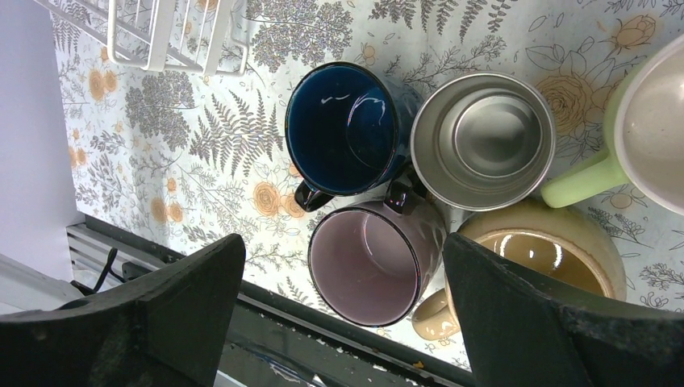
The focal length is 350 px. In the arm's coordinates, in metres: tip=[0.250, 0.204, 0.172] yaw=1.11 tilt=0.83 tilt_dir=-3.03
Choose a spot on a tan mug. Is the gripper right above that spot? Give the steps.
Tan mug: pixel (537, 234)
Spot straight below the gripper: (448, 184)
Error right in the image ≈ 0.071 m
Error up in the image ≈ -0.007 m
Image right, in the arm's axes = (cos(yaw), sin(yaw)) = (cos(1.11), sin(1.11)) = (0.445, 0.896)
Image up, in the arm's axes = (-sin(yaw), cos(yaw)) = (-0.896, 0.445)
Move = error right × image right + error up × image up = 0.071 × (0.445, 0.896) + (-0.007) × (-0.896, 0.445) = (0.038, 0.061) m
Target = tip + move = (0.250, 0.204) + (0.038, 0.061) = (0.288, 0.265) m
Distance to move = √(0.038² + 0.061²) = 0.072 m
Lined up (within 0.02 m)? 0.072 ≥ 0.02, so no
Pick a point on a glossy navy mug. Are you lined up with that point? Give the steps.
Glossy navy mug: pixel (352, 108)
Spot straight below the gripper: (448, 184)
Error right in the image ≈ -0.084 m
Error up in the image ≈ 0.063 m
Image right, in the arm's axes = (cos(yaw), sin(yaw)) = (cos(1.11), sin(1.11)) = (0.445, 0.896)
Image up, in the arm's axes = (-sin(yaw), cos(yaw)) = (-0.896, 0.445)
Move = error right × image right + error up × image up = -0.084 × (0.445, 0.896) + 0.063 × (-0.896, 0.445) = (-0.094, -0.047) m
Target = tip + move = (0.250, 0.204) + (-0.094, -0.047) = (0.156, 0.157) m
Distance to move = √((-0.094)² + (-0.047)²) = 0.105 m
Lined up (within 0.02 m)? 0.105 ≥ 0.02, so no
